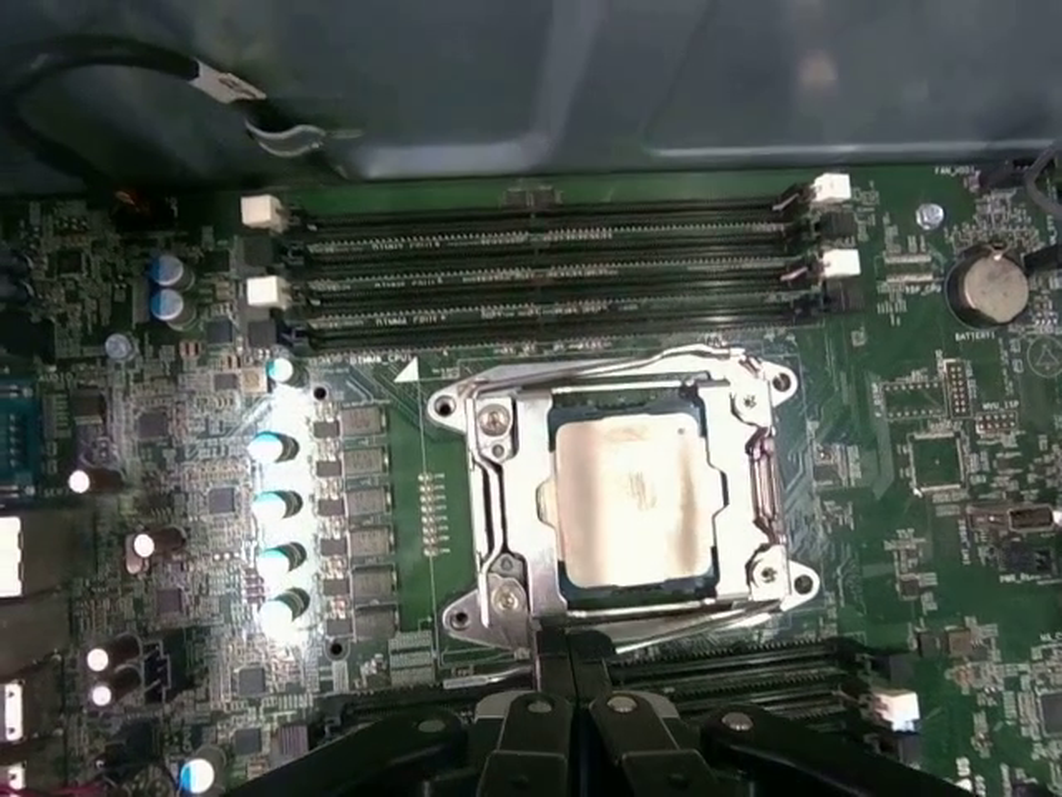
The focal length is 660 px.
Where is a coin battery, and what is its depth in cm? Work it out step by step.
Pixel: (994, 288)
Edges: (958, 258), (1016, 317)
Span in the image = sqrt((1016 - 958)^2 + (317 - 258)^2) = 83 px
Real span ≈ 2.3 cm
Depth = focal length * real span / span in the image = 660 * 2.3 / 83 = 18.3 cm
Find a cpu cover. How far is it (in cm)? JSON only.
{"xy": [500, 500], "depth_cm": 17.1}
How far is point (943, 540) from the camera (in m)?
0.187
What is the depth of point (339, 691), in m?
0.167
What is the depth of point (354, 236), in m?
0.174
